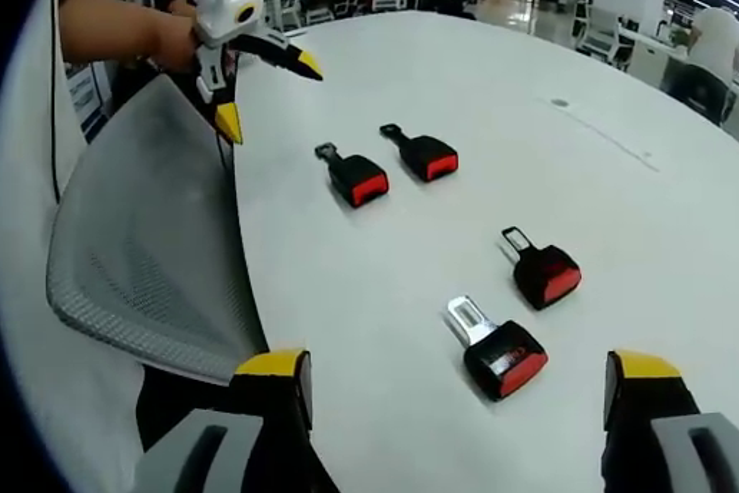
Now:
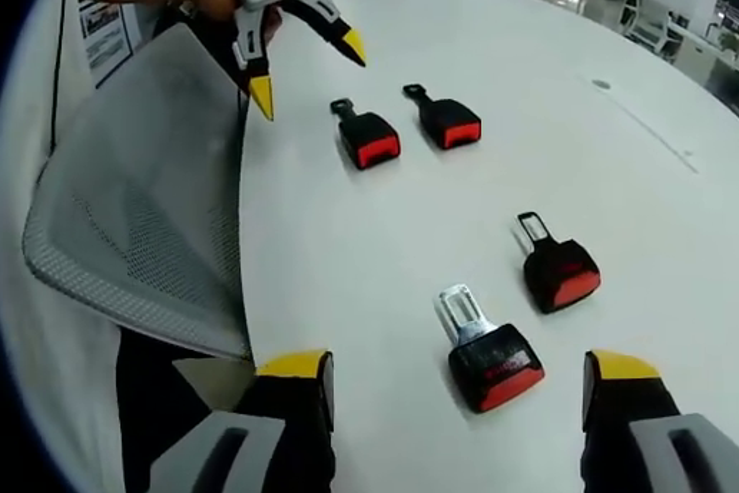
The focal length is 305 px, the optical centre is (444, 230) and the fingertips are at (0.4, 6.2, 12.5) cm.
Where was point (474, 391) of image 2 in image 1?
[491, 381]
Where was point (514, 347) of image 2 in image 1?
[519, 339]
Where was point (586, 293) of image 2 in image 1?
[571, 287]
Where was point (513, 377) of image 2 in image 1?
[523, 363]
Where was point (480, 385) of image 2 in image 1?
[495, 375]
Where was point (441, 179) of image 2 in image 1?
[428, 208]
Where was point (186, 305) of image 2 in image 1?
[205, 342]
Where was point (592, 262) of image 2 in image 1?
[571, 261]
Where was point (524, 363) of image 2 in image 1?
[530, 350]
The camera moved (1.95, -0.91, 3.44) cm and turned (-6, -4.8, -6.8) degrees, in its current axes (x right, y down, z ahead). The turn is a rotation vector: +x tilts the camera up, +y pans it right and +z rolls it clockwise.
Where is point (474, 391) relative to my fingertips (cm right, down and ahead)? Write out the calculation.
In image 1: (491, 381)
Lens distortion: noticeable, but triangulation still works here
With the camera's turn undone = (491, 381) rotated by (6, 4.8, 6.8) degrees = (499, 351)
Disparity in y = 351 − 391 = -40 px
Pixels from centre = 351 − 230 = 121 px
Depth = (focal length × move down − pixels from centre × move ahead) / disparity = (305 × (-0.91) − 121 × 3.44) / (-40) = (-277.55 − 416.24) / (-40) = -693.79 / (-40) = 17.3 cm
Right of the camera ≈ 1.9 cm
Down from the camera ≈ 10.2 cm
From the fingertips = (right, down, depth) − fingertips = (1.9, 10.2, 17.3) − (0.4, 6.2, 12.5) = (1.5, 4.0, 4.8) cm
Between the fingers? no
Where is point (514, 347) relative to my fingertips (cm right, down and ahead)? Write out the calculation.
In image 1: (519, 339)
Lens distortion: small
With the camera's turn undone = (519, 339) rotated by (6, 4.8, 6.8) degrees = (532, 316)
Disparity in y = 316 − 347 = -31 px
Pixels from centre = 316 − 230 = 86 px
Depth = (focal length × move down − pixels from centre × move ahead) / disparity = (305 × (-0.91) − 86 × 3.44) / (-31) = (-277.55 − 295.84) / (-31) = -573.39 / (-31) = 18.5 cm
Right of the camera ≈ 4.6 cm
Down from the camera ≈ 7.6 cm
From the fingertips = (right, down, depth) − fingertips = (4.6, 7.6, 18.5) − (0.4, 6.2, 12.5) = (4.2, 1.4, 6.0) cm
Between the fingers? no
